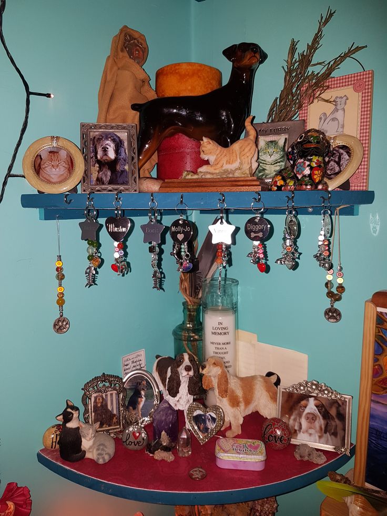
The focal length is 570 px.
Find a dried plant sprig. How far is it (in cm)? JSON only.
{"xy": [305, 77], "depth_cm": 82.2}
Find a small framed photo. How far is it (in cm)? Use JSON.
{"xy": [345, 116], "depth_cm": 79.4}
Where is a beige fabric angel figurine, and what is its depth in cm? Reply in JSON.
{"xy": [125, 83], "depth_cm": 84.6}
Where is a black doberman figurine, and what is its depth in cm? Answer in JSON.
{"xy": [203, 108], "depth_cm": 80.3}
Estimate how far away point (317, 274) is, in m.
0.877
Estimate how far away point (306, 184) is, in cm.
72.6
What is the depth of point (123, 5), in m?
0.875
